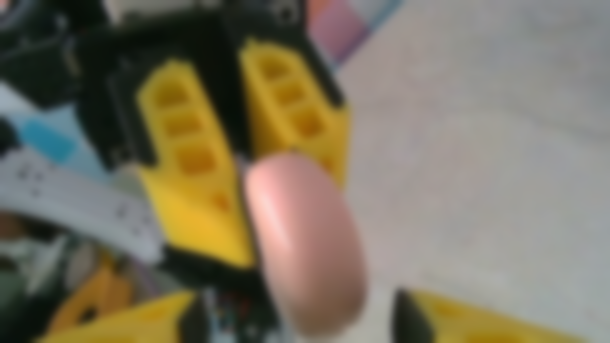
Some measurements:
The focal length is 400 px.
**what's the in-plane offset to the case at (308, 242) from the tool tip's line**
0.2 cm right / 1.9 cm up

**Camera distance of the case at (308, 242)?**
8.6 cm

